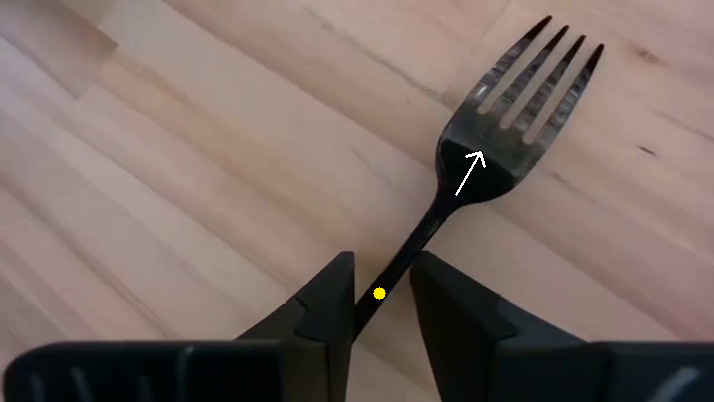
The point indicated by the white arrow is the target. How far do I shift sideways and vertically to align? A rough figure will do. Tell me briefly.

0.02 metres right and 0.04 metres up, roughly.

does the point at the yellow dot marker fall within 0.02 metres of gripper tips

Yes

